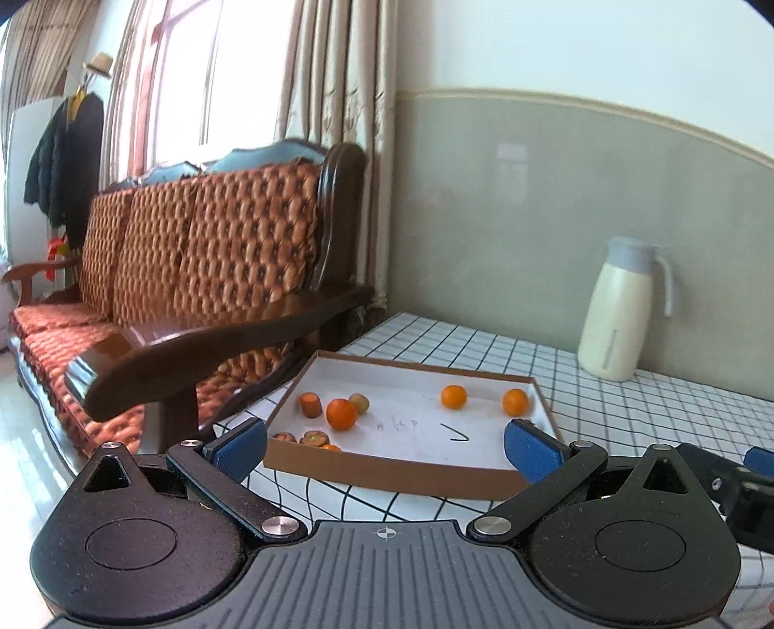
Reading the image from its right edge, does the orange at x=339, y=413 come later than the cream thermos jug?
yes
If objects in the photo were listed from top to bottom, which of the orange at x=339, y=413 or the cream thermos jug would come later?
the orange
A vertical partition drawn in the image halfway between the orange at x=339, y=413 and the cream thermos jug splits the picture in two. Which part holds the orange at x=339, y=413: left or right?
left
